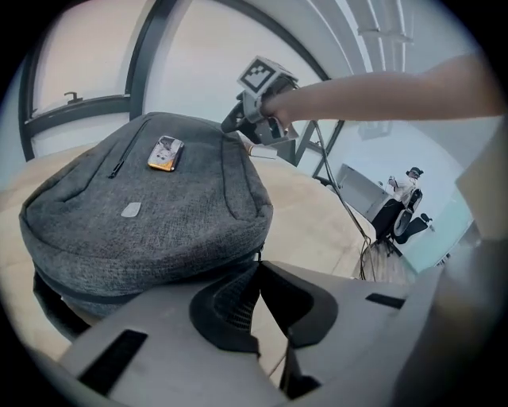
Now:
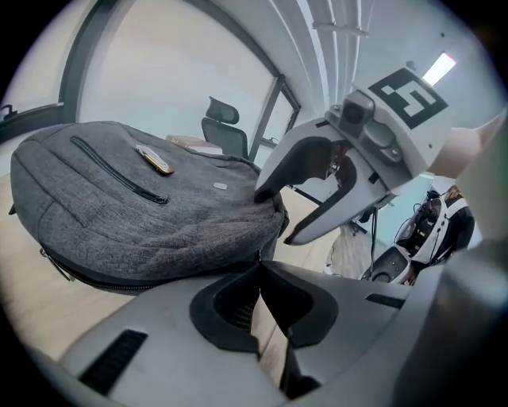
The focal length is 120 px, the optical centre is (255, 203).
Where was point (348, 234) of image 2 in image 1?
[383, 253]
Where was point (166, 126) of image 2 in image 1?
hidden
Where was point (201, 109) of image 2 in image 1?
hidden
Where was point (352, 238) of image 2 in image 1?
[386, 258]
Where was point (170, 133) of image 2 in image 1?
hidden
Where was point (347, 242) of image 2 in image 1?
[379, 261]
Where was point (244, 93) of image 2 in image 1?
hidden
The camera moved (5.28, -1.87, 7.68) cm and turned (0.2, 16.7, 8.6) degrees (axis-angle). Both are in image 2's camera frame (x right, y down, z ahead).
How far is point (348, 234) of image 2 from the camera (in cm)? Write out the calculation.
Same point in image 1: (383, 253)
Lens distortion: too large to triangulate
Depth ≈ 205.2 cm
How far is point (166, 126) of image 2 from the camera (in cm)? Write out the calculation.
Same point in image 1: hidden, so can't triangulate
Depth ≈ 61.8 cm
